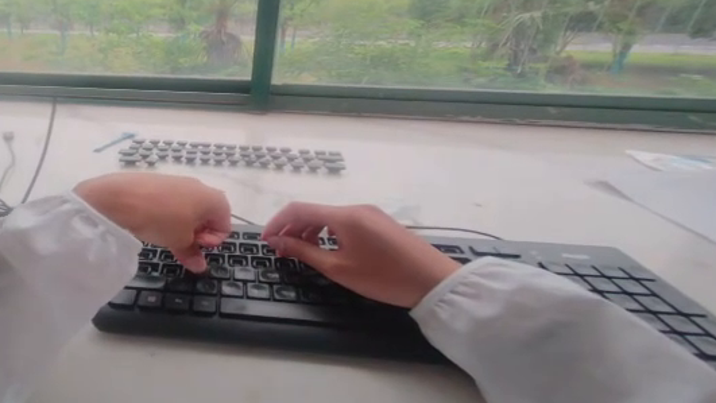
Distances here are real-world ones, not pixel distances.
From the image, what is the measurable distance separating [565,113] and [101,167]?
2.845 ft

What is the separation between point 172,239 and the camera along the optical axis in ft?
0.908

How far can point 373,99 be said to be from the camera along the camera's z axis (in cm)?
88.3

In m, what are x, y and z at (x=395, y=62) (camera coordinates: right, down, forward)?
(0.504, -2.271, 5.543)

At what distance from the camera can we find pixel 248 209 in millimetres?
481

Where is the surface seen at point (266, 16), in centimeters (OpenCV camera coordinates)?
(-13.8, -43.1, 69.9)

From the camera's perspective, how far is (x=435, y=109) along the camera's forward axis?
92.4 centimetres

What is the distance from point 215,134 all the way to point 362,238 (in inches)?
17.59

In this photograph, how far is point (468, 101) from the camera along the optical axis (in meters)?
0.916

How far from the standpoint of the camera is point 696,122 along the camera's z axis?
1025 mm

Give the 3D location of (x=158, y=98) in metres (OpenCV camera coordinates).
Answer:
(-0.428, -0.302, 0.864)

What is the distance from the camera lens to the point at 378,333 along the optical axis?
32.6 centimetres

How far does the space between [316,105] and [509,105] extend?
34.7cm

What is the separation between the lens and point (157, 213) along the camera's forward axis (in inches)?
9.56

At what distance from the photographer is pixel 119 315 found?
0.915 feet

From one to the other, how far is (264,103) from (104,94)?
0.387 m
